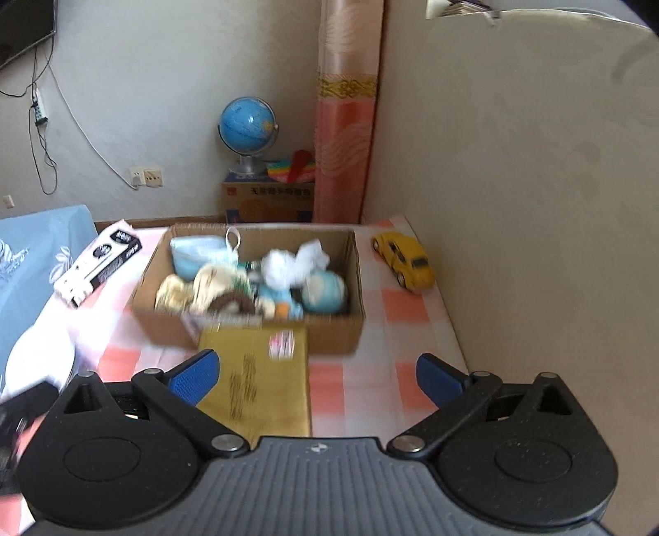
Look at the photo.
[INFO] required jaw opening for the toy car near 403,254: 5 cm.
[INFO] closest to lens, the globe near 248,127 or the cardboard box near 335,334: The cardboard box.
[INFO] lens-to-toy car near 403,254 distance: 39 cm.
